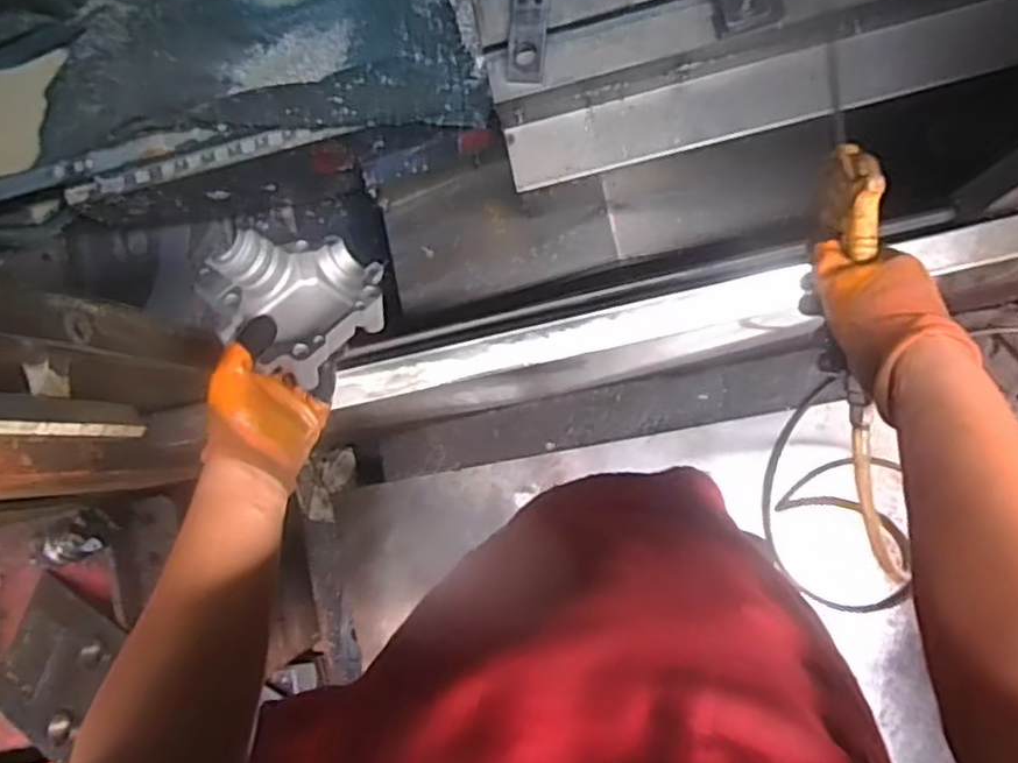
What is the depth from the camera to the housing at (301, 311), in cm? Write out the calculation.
Edges: (198, 292), (382, 292)
True size parallel to the image plane ≈ 16.0 cm
Size in the image = 382 - 198 = 184 px
Focal length ≈ 770 px
Depth = focal length · true size / size in the image = 770 · 16.0 / 184 = 67.0 cm
